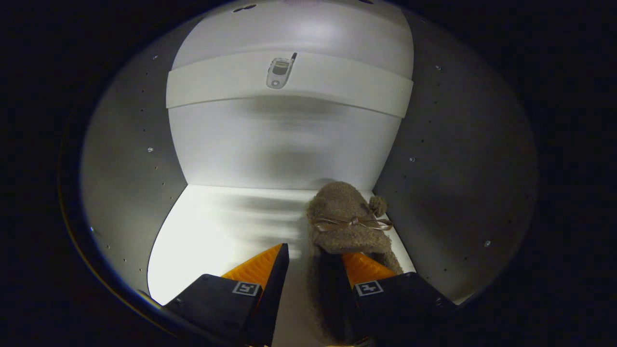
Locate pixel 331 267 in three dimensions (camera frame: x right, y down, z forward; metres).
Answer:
(0.013, 0.071, 0.095)

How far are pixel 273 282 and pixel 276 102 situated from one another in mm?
196

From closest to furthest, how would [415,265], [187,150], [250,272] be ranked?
[250,272] < [415,265] < [187,150]

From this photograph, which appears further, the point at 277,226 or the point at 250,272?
the point at 277,226

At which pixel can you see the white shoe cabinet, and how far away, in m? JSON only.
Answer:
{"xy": [284, 144], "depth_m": 0.203}

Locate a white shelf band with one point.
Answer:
[337, 82]

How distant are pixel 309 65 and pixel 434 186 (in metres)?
0.206

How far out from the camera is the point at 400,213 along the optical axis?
19.4 cm

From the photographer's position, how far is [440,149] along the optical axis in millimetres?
125

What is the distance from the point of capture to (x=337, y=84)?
0.493 feet

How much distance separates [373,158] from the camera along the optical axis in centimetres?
23.2

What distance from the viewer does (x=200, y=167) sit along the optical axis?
0.210m

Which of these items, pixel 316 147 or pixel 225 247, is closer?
pixel 225 247

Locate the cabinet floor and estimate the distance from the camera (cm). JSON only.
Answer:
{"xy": [217, 231], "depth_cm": 16.9}

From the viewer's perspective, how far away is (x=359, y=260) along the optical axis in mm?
101

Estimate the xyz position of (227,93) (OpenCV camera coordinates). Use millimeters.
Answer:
(-102, -118, 140)

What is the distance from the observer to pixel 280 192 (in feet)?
0.837

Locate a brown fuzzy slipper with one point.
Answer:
[344,212]

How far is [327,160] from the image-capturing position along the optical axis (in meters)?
0.228

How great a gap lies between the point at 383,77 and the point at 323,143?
0.441 ft

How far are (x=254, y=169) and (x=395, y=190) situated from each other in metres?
0.212
